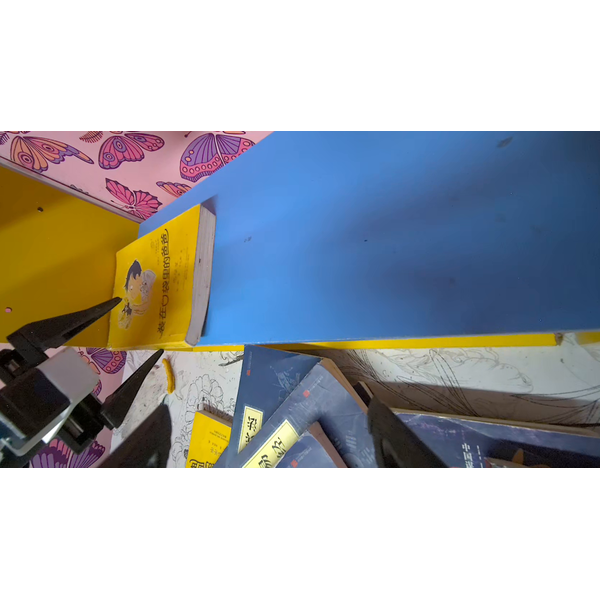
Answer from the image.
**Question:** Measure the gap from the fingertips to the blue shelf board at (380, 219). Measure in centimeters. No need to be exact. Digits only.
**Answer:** 13

